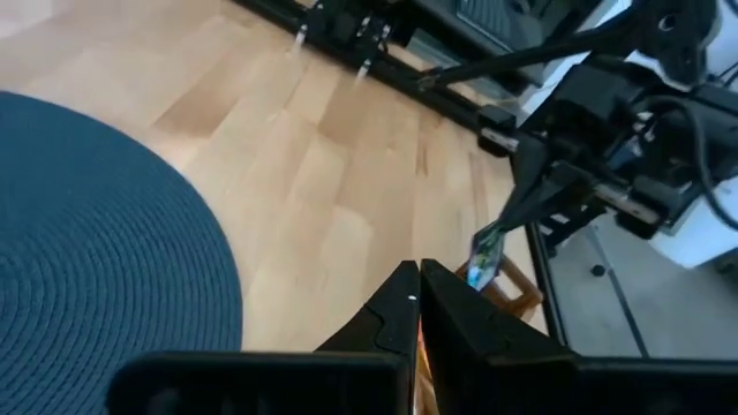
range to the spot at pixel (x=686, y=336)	234.8 centimetres.
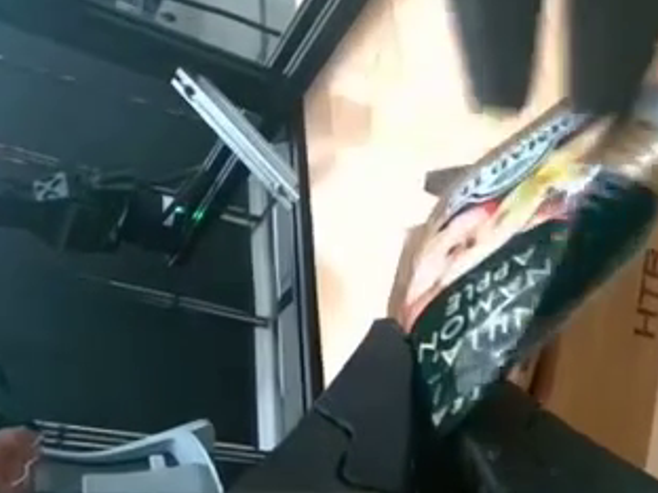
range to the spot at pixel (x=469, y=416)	7.5 centimetres.
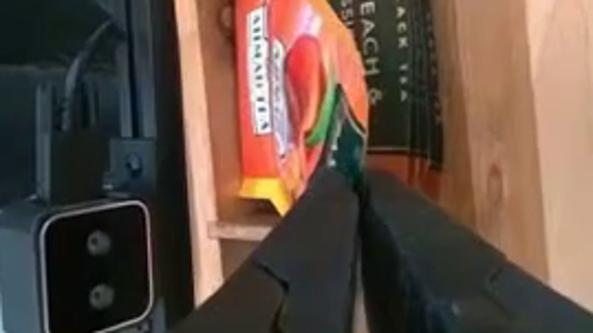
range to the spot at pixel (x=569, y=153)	18.5 centimetres.
